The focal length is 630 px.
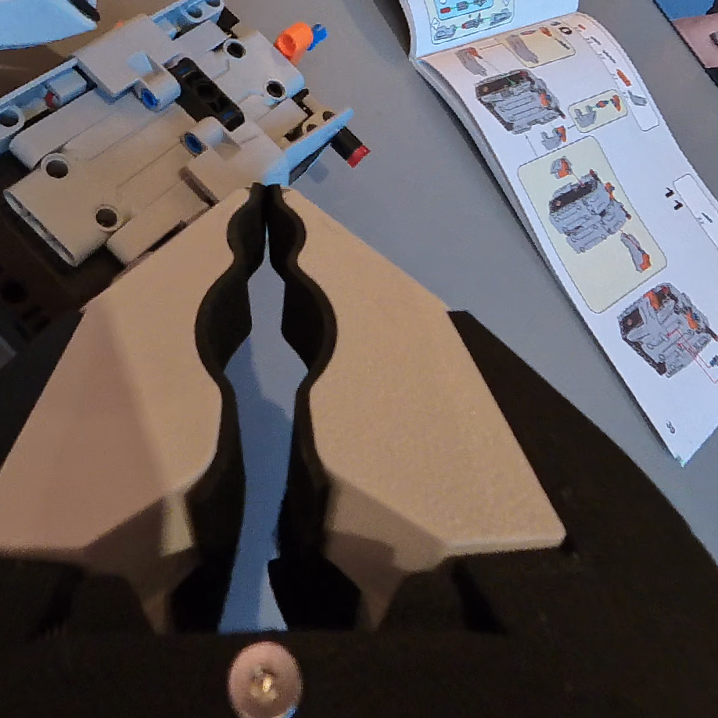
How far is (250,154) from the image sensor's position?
5.82 inches

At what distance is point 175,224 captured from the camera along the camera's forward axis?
142 mm

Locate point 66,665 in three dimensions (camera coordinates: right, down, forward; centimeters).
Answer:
(-2.4, 2.4, 5.4)

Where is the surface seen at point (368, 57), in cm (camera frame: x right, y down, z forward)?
(0.4, -12.4, 24.2)

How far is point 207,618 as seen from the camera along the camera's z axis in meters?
0.166

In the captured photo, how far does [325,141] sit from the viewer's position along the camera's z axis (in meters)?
0.175

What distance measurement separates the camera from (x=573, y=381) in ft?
0.808

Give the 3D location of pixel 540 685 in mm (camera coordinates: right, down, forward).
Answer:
(14, 25, 58)

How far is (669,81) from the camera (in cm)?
33.9

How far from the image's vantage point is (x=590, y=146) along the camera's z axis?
0.920ft

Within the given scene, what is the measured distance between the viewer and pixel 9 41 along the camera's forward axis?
0.389 ft

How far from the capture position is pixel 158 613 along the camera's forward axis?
8.8 centimetres
